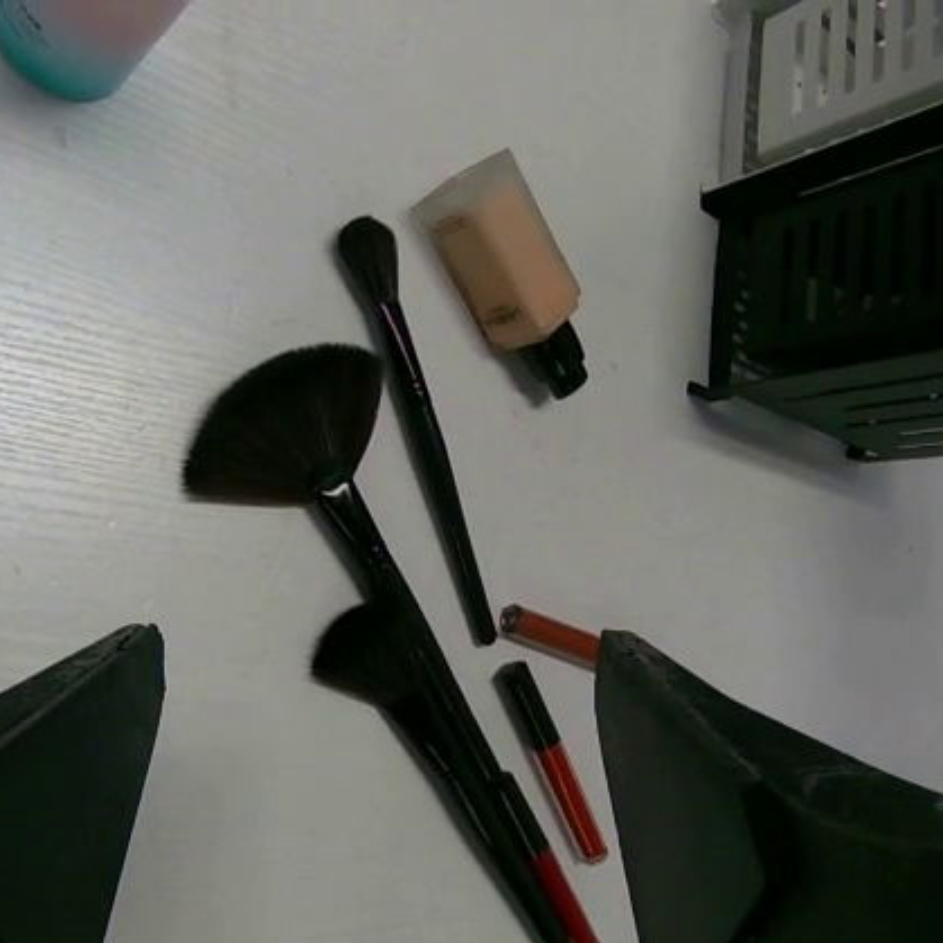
Estimate the true distance between the black cap at (554, 358) and the tan foundation bottle at (485, 226).
6.3 cm
Depth estimate for the black cap at (554, 358), please.
36.5 cm
Give me the width of the tan foundation bottle at (485, 226), please.
4.1 cm
Please tell me the depth of the thin brush at (365, 241) as seen from the camera.
32.0 cm
Figure out the length of the tan foundation bottle at (485, 226).
9.7 cm
